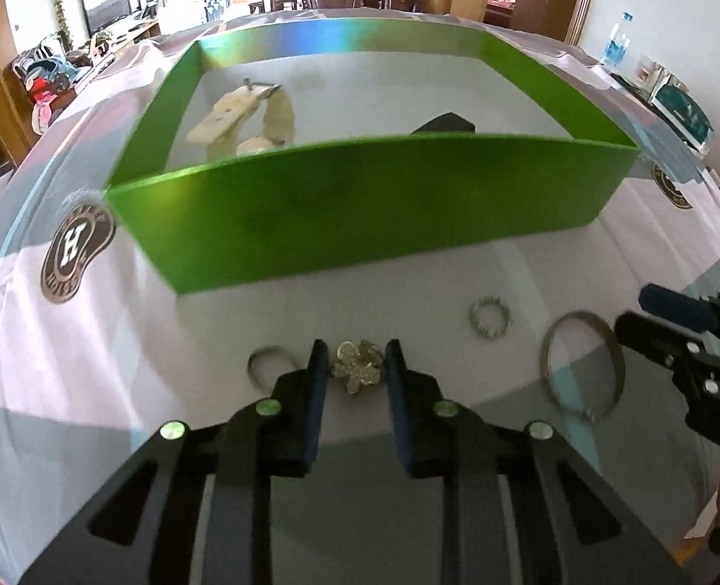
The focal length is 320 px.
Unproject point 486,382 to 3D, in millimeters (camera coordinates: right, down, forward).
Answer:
(57, 41, 130)

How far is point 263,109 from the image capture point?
0.221 metres

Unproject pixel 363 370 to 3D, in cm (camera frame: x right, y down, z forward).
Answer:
(0.1, 3.2, 12.6)

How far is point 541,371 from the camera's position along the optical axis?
0.437ft

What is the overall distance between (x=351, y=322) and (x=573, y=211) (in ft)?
0.499

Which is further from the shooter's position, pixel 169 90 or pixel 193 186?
pixel 169 90

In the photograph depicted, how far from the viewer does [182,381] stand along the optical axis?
12.1 cm

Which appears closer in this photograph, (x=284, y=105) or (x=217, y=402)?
(x=217, y=402)

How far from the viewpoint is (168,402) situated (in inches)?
4.53

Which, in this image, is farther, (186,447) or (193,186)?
(193,186)

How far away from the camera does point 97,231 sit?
154 mm

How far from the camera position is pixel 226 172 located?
0.288 ft

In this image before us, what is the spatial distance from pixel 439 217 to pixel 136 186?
0.401 ft

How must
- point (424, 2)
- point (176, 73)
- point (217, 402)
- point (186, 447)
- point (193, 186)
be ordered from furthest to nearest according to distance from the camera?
point (424, 2), point (176, 73), point (217, 402), point (193, 186), point (186, 447)

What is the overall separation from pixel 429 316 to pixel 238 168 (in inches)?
4.06

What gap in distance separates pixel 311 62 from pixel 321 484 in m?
0.298

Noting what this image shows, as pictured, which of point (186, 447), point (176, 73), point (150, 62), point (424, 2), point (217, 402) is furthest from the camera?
point (424, 2)

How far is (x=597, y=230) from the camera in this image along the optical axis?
0.184 meters

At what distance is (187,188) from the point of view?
88 mm

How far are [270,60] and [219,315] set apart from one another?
8.61 inches

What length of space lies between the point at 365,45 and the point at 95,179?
0.263m

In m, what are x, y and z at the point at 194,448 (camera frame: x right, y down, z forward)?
(-0.043, 0.042, 0.067)

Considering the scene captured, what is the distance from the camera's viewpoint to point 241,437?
0.067 m
